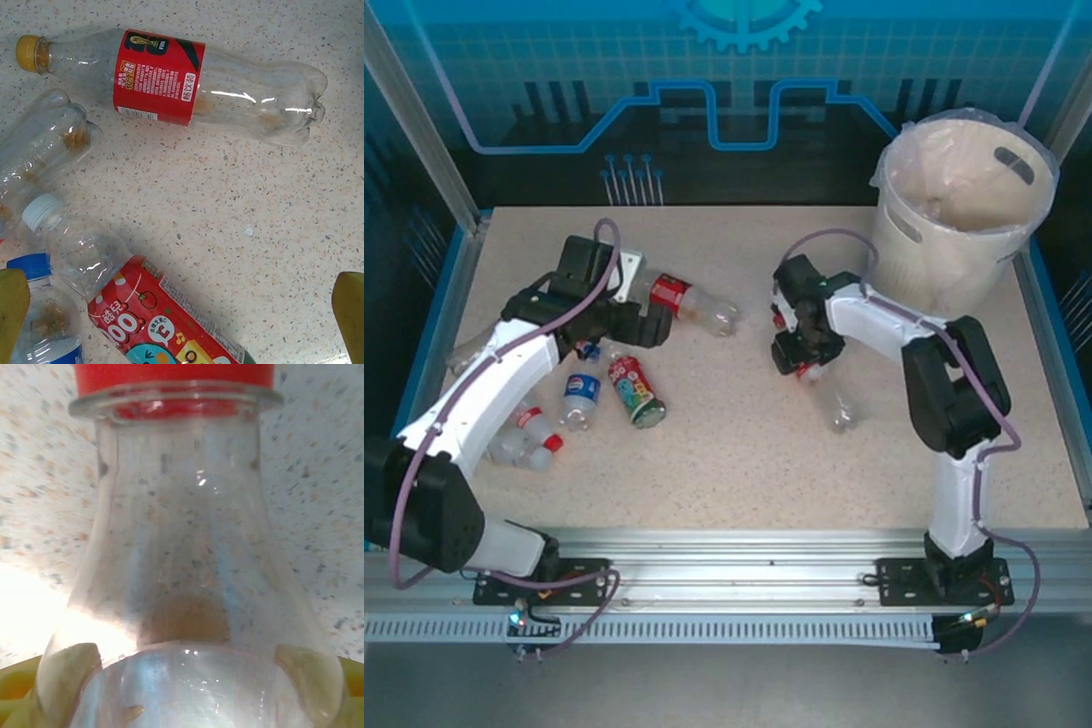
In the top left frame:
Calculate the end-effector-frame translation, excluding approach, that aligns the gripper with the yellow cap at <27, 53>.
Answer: Left 127 mm / up 48 mm
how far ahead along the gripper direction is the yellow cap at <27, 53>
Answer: Approx. 201 mm
